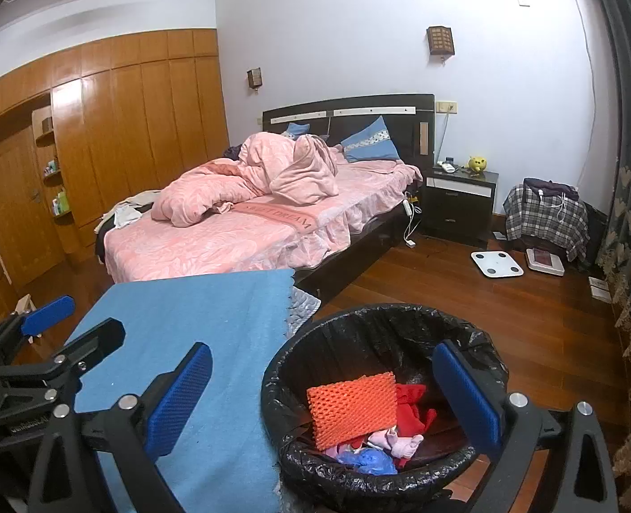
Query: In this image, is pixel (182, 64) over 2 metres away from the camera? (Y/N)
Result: Y
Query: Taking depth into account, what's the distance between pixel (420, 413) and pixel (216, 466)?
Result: roughly 0.327 metres
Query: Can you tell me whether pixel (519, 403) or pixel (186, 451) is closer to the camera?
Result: pixel (519, 403)
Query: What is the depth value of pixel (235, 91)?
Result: roughly 3.036 metres
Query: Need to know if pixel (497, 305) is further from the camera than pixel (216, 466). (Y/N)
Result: Y
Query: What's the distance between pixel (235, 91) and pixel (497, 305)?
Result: roughly 3.642 metres
